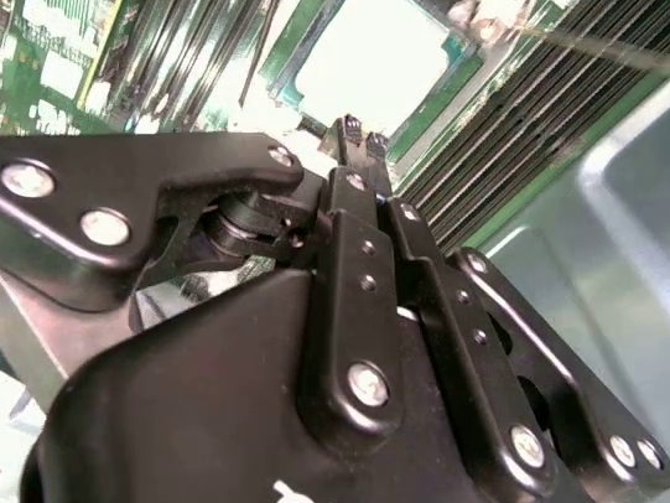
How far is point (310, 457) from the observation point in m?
0.063

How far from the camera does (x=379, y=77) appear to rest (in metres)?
0.173

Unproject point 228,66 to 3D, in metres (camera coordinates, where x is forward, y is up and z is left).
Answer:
(0.177, 0.067, 0.039)

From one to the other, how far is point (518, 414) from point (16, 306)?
0.258 ft

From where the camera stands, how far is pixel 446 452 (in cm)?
7.6

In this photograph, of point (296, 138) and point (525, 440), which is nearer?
point (525, 440)

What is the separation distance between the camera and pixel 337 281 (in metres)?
0.086

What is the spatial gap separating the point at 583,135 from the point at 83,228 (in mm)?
187

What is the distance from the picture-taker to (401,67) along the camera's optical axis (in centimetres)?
17.1

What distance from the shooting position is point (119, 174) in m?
0.083

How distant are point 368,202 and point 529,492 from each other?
3.01 inches

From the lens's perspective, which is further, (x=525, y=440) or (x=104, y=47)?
(x=104, y=47)

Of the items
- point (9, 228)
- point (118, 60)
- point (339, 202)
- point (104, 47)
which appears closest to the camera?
point (9, 228)

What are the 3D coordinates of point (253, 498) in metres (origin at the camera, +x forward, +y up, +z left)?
(0.055, -0.028, 0.009)

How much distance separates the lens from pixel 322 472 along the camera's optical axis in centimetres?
6.3

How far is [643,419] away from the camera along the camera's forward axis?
133 millimetres

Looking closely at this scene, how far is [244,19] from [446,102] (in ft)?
0.258

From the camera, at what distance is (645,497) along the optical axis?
0.092m

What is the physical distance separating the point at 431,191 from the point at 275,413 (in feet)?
0.518

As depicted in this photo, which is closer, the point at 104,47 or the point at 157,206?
the point at 157,206

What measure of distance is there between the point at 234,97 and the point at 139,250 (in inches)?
4.97

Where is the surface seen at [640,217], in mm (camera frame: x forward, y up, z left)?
(169, 12, -104)

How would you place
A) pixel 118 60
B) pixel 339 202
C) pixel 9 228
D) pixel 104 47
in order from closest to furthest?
1. pixel 9 228
2. pixel 339 202
3. pixel 104 47
4. pixel 118 60
